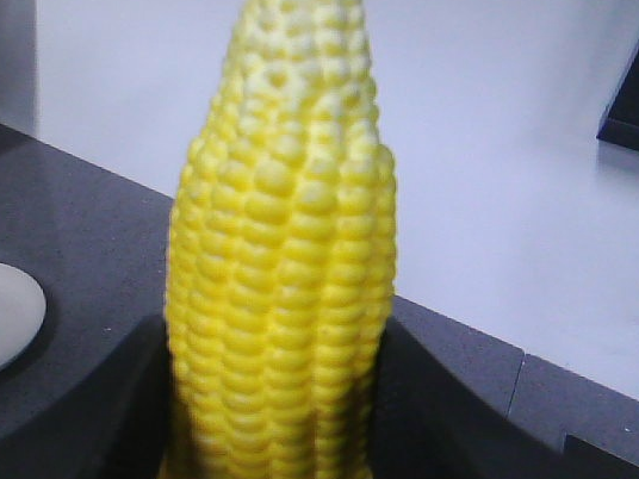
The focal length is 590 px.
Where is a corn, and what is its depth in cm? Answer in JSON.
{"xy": [281, 262], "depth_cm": 9.0}
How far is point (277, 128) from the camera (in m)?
0.088
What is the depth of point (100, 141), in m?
0.994
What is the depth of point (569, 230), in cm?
67.2
